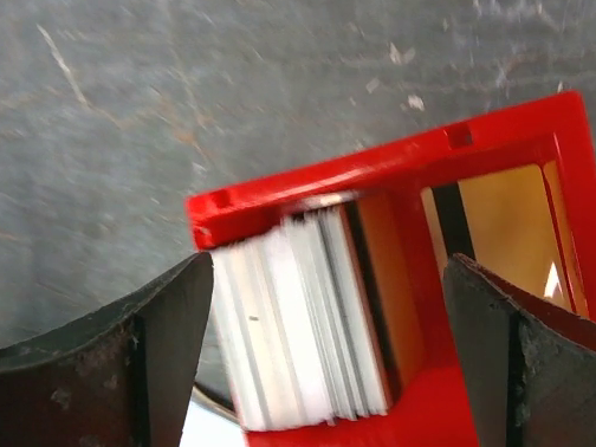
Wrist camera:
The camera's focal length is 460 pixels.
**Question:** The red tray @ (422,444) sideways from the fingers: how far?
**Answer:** right 3.5 centimetres

